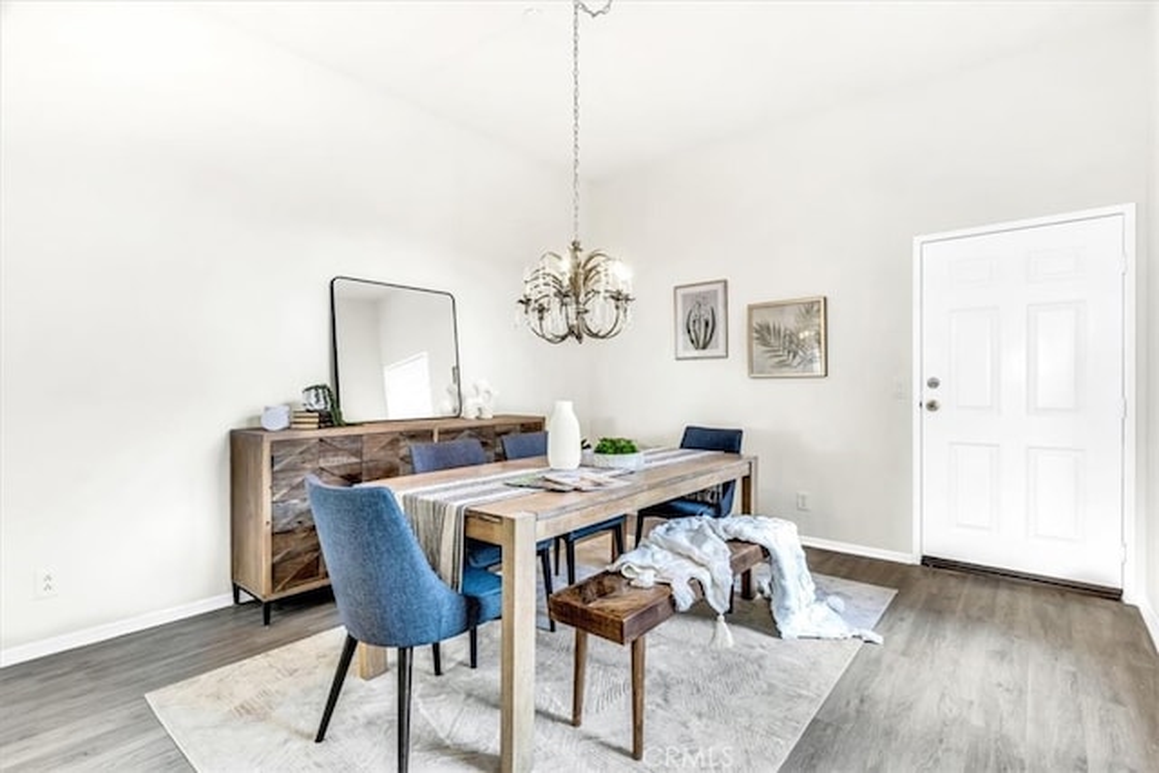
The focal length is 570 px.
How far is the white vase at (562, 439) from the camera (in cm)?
248.0
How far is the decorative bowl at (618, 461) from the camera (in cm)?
257.8
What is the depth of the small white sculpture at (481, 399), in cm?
399.6
